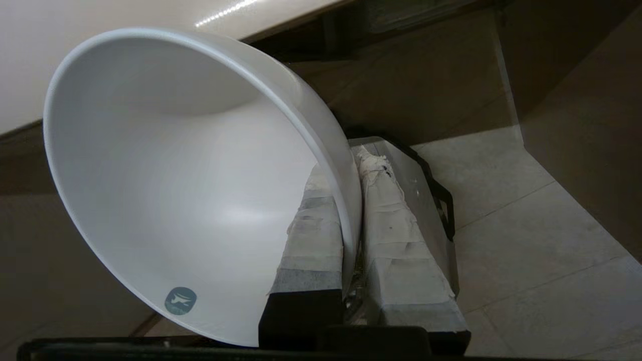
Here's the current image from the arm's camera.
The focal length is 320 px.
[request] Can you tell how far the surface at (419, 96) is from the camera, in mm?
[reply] The surface at (419, 96) sits about 1107 mm away.
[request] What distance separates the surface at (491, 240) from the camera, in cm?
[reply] 121.7 cm from the camera.
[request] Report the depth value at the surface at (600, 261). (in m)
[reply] The surface at (600, 261) sits about 1.118 m away.
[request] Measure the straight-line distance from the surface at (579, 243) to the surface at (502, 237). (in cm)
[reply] About 24.1 cm.
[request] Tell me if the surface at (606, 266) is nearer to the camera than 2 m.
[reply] Yes.
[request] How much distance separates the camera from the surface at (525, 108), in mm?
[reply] 887 mm.
